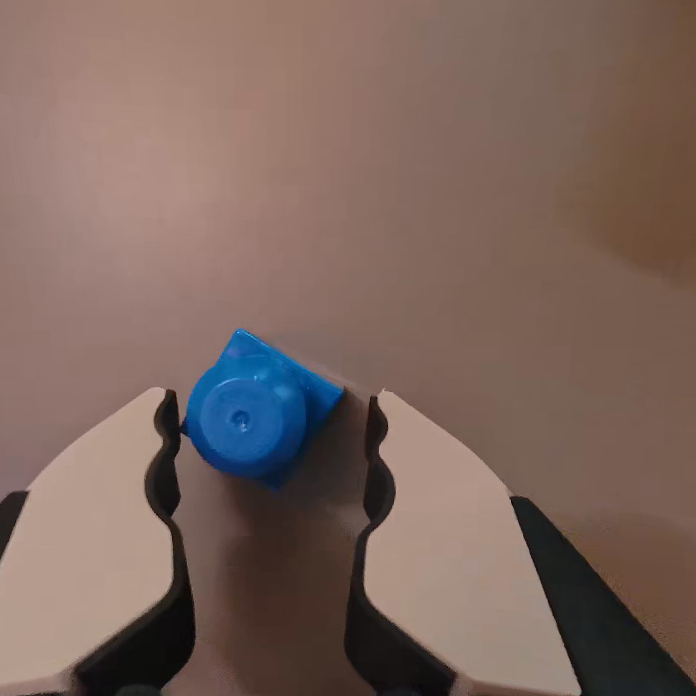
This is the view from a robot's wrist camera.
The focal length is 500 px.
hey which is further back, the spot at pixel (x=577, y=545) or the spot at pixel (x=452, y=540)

The spot at pixel (x=577, y=545) is farther.

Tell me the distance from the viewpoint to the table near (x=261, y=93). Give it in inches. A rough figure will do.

Looks like 7 inches.

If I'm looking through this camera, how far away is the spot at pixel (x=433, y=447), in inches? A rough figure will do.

It's 4 inches away.

